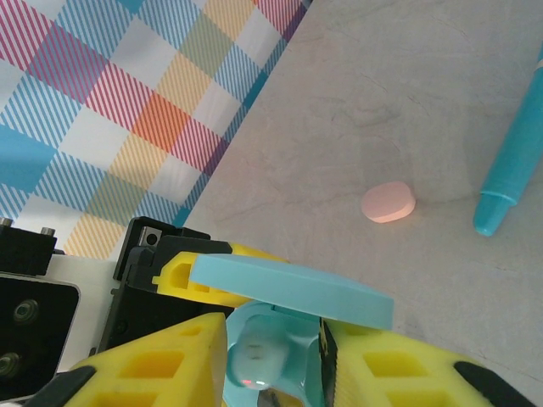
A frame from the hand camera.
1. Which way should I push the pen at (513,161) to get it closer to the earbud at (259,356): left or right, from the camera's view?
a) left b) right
a
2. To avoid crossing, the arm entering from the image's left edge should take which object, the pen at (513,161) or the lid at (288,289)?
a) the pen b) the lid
b
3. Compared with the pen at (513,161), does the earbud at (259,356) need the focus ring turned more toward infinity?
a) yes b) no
b
